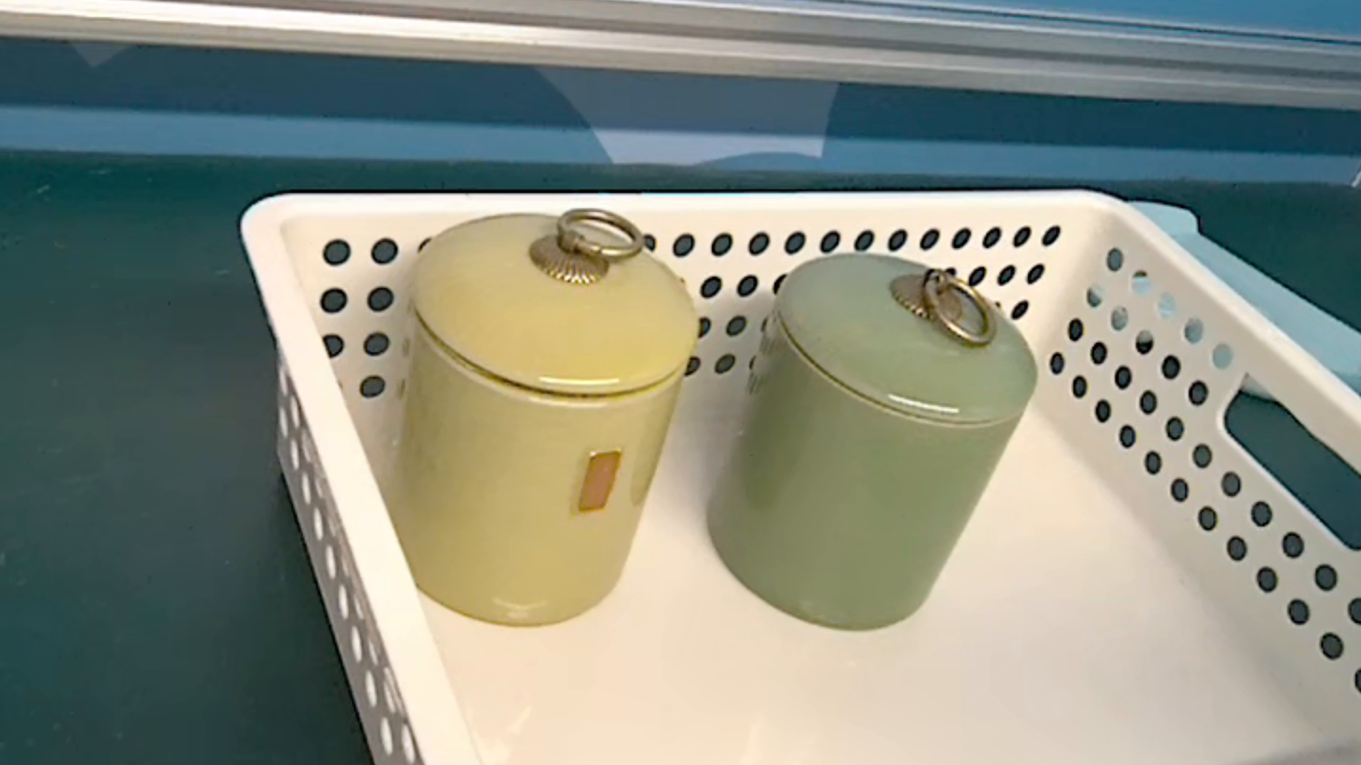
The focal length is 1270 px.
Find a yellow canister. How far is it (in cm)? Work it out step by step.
Location: (553, 319)
Opposite edges: (404, 400), (668, 430)
Span in the image = √((668 − 404)² + (430 − 400)²) = 266 px
Real span ≈ 7.0 cm
Depth = focal length × real span ÷ span in the image = 1270 × 7.0 ÷ 266 = 33.4 cm
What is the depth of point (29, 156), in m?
0.502
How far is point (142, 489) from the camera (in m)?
0.377
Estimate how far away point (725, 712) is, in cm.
35.8
